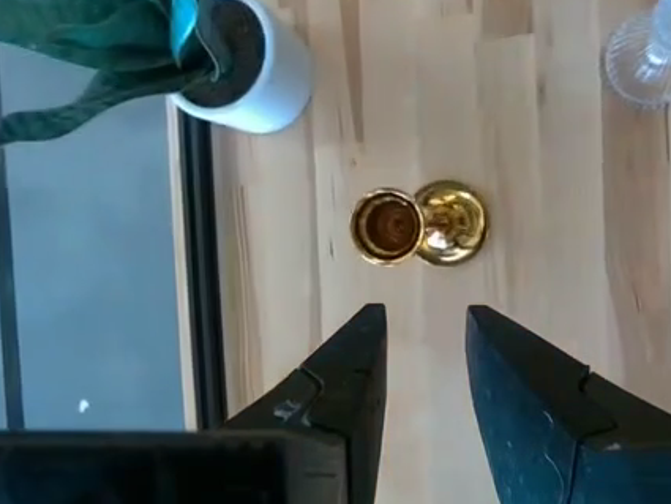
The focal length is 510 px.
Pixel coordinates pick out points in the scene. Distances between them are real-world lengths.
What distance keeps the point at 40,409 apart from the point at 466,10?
182.4 cm

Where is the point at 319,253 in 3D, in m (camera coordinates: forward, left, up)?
(0.432, 0.012, -0.001)

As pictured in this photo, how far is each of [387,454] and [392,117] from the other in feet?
0.901

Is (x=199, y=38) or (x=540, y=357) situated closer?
(x=540, y=357)

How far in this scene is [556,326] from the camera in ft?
1.210

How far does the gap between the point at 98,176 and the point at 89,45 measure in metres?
1.414

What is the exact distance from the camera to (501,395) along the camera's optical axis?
80 millimetres

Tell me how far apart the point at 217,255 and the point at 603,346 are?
0.325m

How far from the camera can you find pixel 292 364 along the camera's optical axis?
1.465 ft

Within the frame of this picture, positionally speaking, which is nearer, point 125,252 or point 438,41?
point 438,41

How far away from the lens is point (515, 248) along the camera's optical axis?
0.376m

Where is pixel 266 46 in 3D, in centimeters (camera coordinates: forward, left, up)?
(35.6, 4.7, 14.2)

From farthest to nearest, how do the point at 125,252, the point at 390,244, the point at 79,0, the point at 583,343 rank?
the point at 125,252 > the point at 583,343 > the point at 79,0 > the point at 390,244

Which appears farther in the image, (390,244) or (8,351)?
(8,351)

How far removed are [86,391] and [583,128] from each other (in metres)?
1.683

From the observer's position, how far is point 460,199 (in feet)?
1.255

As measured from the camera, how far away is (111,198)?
1572 millimetres

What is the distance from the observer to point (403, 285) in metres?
0.408

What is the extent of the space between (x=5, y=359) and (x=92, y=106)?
1.814 meters

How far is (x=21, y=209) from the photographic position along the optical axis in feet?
5.580

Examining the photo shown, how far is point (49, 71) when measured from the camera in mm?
1653

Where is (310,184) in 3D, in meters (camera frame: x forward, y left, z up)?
(0.431, 0.020, 0.057)

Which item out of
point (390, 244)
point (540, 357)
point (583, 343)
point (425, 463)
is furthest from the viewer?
point (425, 463)
